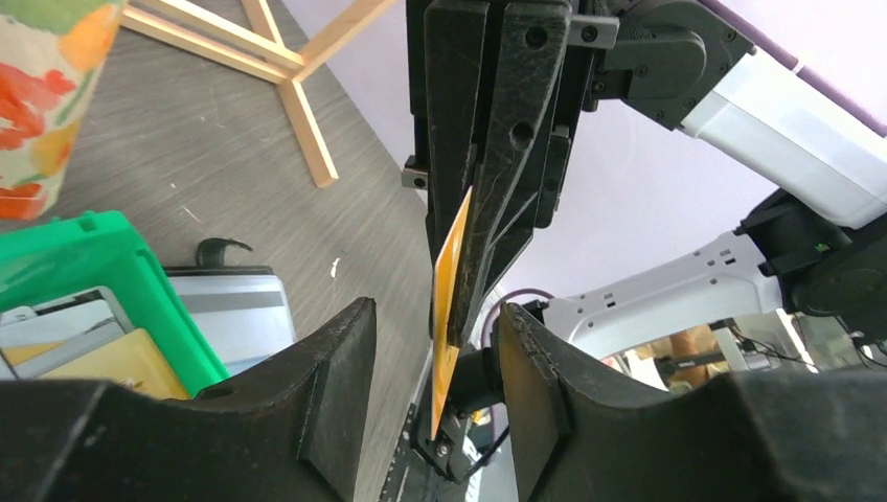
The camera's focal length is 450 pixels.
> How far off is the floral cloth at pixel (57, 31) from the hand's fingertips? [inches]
Around 5.6 in, I'd say.
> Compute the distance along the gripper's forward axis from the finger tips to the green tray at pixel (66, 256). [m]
0.044 m ahead.
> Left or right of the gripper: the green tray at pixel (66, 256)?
Looks like left.
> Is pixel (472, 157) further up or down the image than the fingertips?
In the image, pixel (472, 157) appears further up.
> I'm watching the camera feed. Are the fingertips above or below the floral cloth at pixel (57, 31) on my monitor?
In the photo, the fingertips are below the floral cloth at pixel (57, 31).
